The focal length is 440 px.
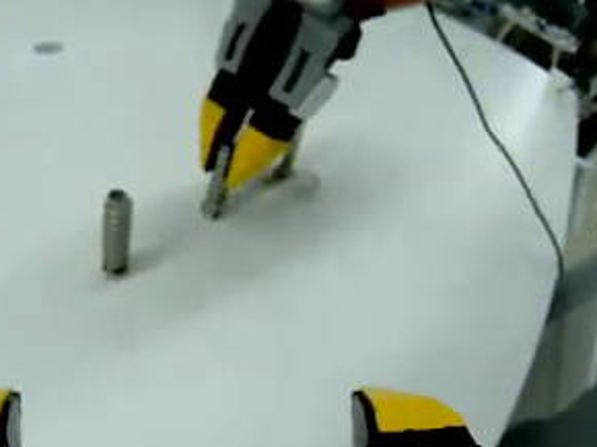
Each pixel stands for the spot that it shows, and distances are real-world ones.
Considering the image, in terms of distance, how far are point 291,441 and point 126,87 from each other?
373 millimetres

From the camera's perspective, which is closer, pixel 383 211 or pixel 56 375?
pixel 56 375

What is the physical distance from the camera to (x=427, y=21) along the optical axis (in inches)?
50.44

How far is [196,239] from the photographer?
0.287m

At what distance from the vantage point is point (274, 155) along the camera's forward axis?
0.880 feet

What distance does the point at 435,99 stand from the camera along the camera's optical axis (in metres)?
0.662

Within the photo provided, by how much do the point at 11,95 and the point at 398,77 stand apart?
22.81 inches

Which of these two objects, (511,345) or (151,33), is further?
(151,33)

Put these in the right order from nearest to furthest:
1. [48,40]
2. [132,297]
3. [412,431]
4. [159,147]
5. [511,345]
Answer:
[412,431]
[132,297]
[511,345]
[159,147]
[48,40]

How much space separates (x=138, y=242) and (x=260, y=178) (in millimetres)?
127

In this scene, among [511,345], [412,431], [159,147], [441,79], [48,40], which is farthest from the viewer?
[441,79]

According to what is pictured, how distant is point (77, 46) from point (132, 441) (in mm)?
478

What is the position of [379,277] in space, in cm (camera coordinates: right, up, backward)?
(6.0, -3.9, -31.4)

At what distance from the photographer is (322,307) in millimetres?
277

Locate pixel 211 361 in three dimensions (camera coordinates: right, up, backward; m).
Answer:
(-0.044, -0.074, -0.223)

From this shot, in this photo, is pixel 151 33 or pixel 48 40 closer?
pixel 48 40

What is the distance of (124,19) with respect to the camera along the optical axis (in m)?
0.577

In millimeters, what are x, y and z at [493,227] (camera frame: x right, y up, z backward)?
(202, -7, -419)

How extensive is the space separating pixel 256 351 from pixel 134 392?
7.2 cm

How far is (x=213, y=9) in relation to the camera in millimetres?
721

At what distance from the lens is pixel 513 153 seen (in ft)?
1.977

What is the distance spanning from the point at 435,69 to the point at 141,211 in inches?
28.52

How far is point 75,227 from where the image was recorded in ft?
0.846
